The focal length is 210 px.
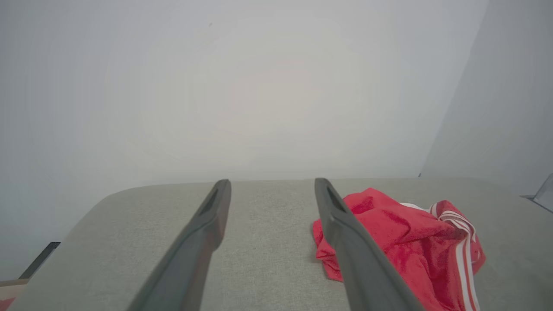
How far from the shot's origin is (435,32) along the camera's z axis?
58.5cm

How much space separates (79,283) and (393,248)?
431 millimetres

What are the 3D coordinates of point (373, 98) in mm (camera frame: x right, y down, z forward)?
(294, -205, 645)

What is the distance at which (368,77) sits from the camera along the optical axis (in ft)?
2.009

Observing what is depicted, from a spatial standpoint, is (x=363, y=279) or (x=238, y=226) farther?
(x=238, y=226)

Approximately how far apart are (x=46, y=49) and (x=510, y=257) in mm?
1032

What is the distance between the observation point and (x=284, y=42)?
53.3 cm

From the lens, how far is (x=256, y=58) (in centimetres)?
53.9

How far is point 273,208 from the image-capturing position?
41.7cm

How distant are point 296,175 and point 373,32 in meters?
0.470

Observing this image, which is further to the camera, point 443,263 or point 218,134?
point 218,134

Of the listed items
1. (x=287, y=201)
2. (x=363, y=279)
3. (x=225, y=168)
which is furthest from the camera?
(x=225, y=168)

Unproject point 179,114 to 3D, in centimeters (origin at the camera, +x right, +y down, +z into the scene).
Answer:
(-26.3, -13.7, 57.0)

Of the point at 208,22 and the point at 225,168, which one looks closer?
the point at 208,22

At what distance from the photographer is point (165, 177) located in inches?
25.50

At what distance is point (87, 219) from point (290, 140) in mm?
518

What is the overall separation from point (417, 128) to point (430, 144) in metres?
0.100

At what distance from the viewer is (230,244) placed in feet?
1.095

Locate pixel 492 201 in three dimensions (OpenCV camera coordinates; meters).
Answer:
(0.536, 0.091, 0.503)

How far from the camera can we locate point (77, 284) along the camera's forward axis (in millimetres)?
271

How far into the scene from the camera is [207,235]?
78 millimetres

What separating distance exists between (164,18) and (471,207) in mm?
822

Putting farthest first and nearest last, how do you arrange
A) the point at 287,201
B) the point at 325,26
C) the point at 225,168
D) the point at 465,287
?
the point at 225,168 > the point at 325,26 > the point at 287,201 > the point at 465,287
